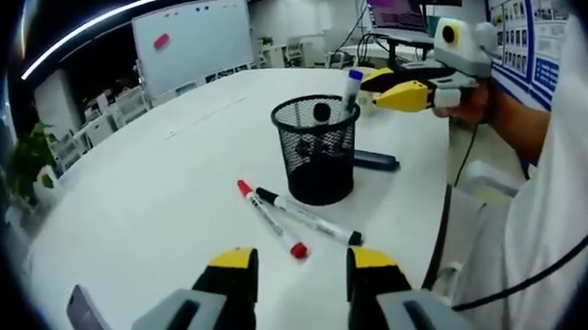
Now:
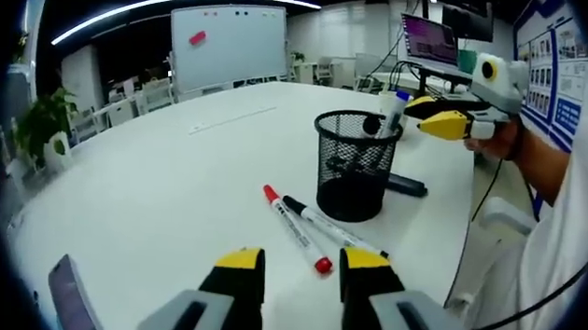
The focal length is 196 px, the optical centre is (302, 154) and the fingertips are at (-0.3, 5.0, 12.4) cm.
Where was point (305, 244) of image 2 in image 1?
[279, 232]
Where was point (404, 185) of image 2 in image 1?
[375, 161]
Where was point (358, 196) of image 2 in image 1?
[328, 178]
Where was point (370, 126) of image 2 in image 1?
[327, 110]
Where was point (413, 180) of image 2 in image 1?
[384, 154]
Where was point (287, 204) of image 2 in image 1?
[260, 196]
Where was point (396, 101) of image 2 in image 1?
[348, 81]
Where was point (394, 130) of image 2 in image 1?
[351, 110]
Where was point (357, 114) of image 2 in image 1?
[315, 98]
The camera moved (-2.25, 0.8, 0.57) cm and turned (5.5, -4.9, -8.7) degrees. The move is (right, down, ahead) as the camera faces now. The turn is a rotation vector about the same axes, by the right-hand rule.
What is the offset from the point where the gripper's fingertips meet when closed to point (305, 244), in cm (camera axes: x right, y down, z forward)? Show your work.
Match in image 1: (279, 232)
Lens distortion: too large to triangulate
Estimated depth ≈ 16.6 cm
Right of the camera ≈ 0.3 cm
Down from the camera ≈ 8.2 cm
From the fingertips = (right, down, depth) - fingertips = (0.3, 8.2, 16.6) - (-0.3, 5.0, 12.4) = (0.6, 3.2, 4.2) cm
Between the fingers? no
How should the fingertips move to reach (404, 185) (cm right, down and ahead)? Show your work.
Match in image 1: (375, 161)
Lens distortion: too large to triangulate
Estimated depth ≈ 23.3 cm
Right of the camera ≈ 13.6 cm
Down from the camera ≈ 4.2 cm
From the fingertips = (right, down, depth) - fingertips = (13.6, 4.2, 23.3) - (-0.3, 5.0, 12.4) = (13.9, -0.8, 10.9) cm
Between the fingers? no
